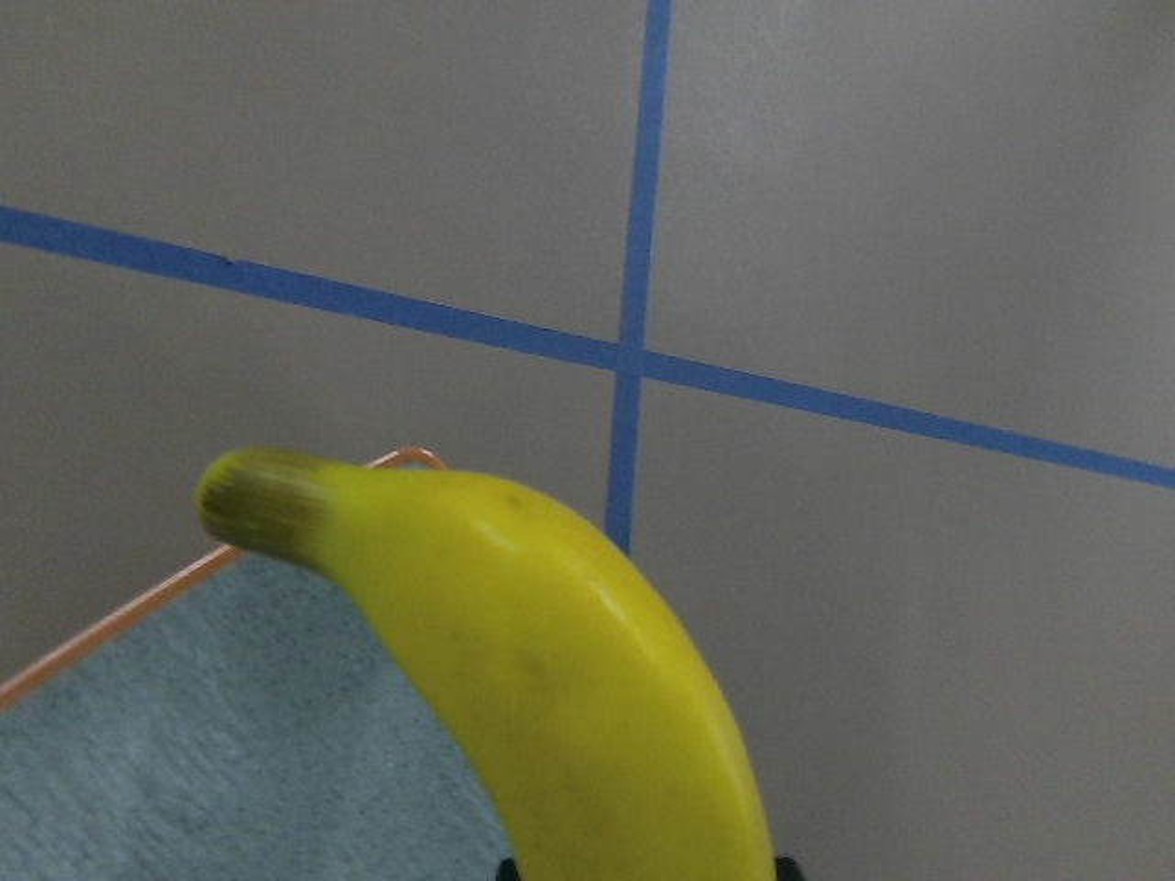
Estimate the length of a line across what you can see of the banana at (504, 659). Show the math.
Real size ≈ 4.0 cm
Edge pixels: (441, 717), (623, 554)
Apparent size = √((623 − 441)² + (717 − 554)²) = 244 px
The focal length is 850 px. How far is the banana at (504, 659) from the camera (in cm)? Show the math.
Depth = focal length × real size ÷ apparent size = 850 × 4.0 ÷ 244 = 13.9 cm
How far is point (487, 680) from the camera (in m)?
0.13
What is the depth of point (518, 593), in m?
0.13
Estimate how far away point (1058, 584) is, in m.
0.37
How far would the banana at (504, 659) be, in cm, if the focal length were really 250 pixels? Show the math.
Depth = focal length × real size ÷ apparent size = 250 × 4.0 ÷ 244 = 4.1 cm
